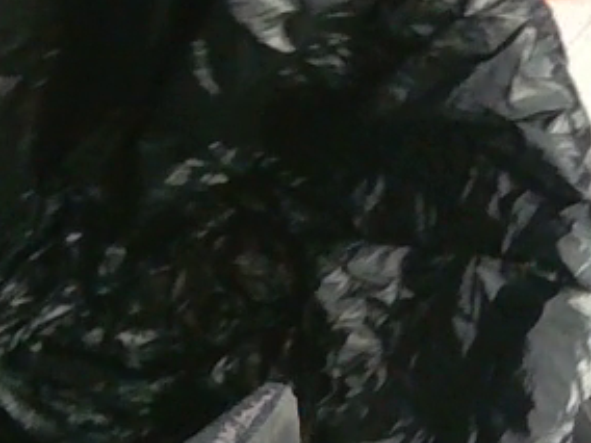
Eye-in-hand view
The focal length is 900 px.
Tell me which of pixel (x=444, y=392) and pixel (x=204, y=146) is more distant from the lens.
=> pixel (x=204, y=146)
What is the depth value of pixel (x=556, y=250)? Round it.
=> 9 inches
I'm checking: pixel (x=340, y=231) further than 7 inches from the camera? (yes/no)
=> yes
